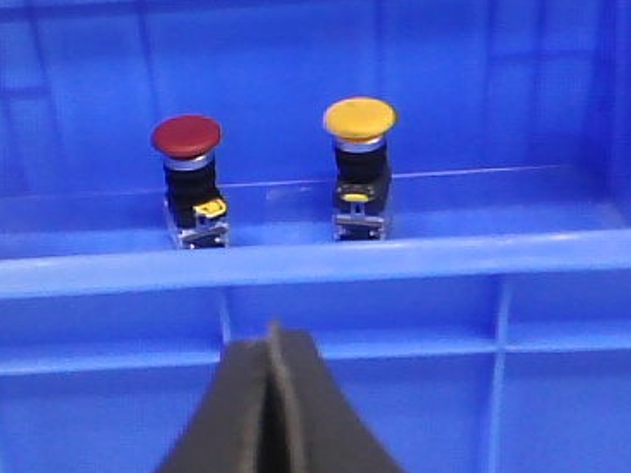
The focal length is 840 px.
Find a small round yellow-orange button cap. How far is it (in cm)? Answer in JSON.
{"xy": [355, 119], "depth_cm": 44.8}
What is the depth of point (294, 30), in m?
0.488
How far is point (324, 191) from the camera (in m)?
0.524
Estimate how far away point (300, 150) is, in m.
0.525
